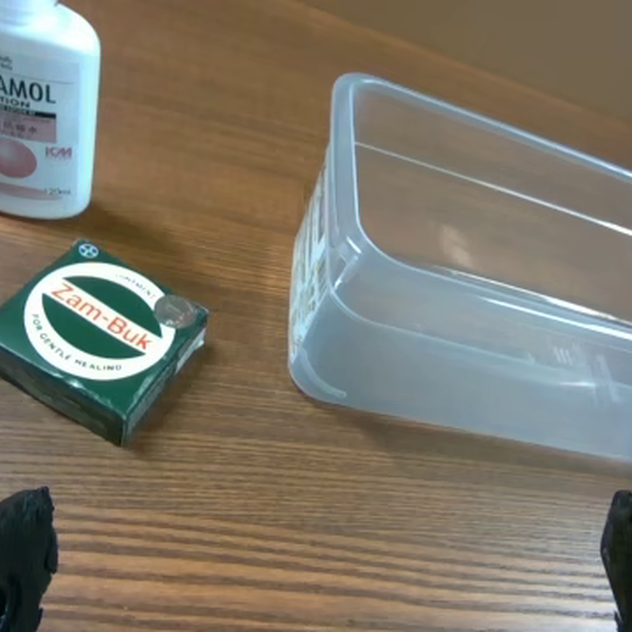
On which side should I place a label so it stays clear of the container at [625, 290], right or left?

left

Looking at a transparency of this image from the side where it reads correctly, is the container at [625, 290] to the right or left?

right

